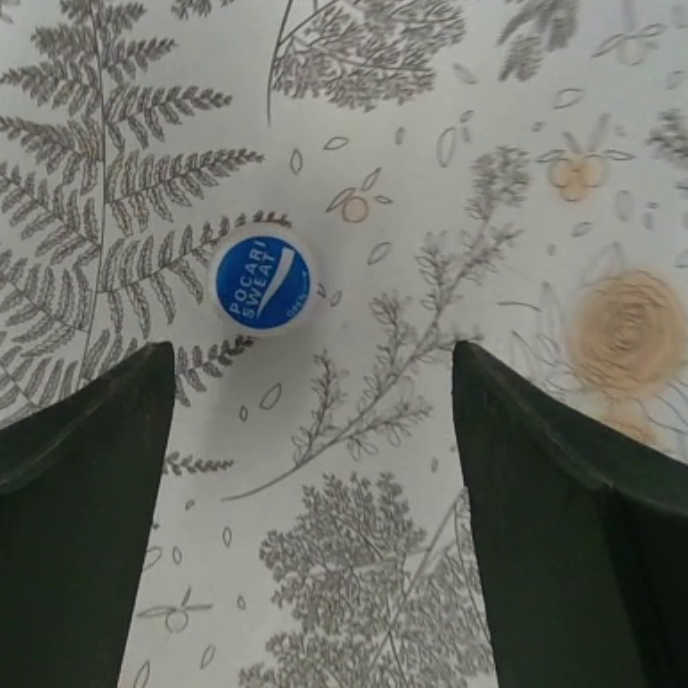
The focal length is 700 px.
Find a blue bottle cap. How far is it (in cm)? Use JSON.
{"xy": [264, 268], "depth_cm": 18.3}
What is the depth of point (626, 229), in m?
0.209
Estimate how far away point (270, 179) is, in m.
0.196
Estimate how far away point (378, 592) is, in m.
0.212
